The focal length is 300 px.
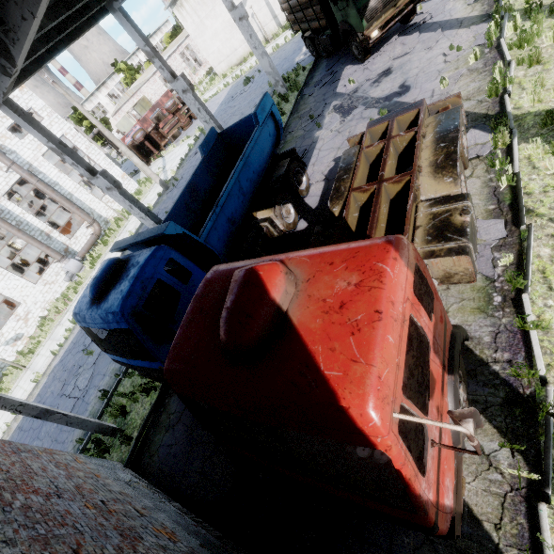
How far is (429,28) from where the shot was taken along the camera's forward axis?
1282cm

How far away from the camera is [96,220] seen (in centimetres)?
2562

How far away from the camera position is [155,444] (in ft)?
27.2

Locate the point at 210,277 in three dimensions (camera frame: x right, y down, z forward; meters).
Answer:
(-0.94, 0.02, 4.19)

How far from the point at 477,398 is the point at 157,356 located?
18.6 ft

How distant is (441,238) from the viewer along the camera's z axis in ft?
16.7

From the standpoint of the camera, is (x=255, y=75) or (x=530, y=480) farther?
(x=255, y=75)

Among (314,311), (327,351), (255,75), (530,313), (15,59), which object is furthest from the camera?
(255,75)

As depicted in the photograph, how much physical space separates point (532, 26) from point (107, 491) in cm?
1545

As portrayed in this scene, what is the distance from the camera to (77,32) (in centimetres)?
1038

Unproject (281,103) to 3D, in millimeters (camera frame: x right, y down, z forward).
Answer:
(263, -10382, 18384)

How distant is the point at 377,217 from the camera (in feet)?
19.8

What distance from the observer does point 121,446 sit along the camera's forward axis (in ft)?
29.8

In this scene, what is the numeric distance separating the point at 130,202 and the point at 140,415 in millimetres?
7168

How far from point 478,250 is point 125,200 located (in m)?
10.6

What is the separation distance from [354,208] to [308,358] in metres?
5.14

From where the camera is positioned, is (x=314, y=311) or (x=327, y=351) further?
(x=314, y=311)

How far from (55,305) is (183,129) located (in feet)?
69.9

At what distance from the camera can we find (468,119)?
846 cm

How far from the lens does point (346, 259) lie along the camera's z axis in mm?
2907

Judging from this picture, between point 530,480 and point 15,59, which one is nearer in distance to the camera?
point 530,480

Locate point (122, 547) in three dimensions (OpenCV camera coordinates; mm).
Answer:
(-2103, 3692, 3963)

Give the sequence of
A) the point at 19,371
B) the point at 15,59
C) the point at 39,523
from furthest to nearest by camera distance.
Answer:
the point at 19,371 → the point at 15,59 → the point at 39,523
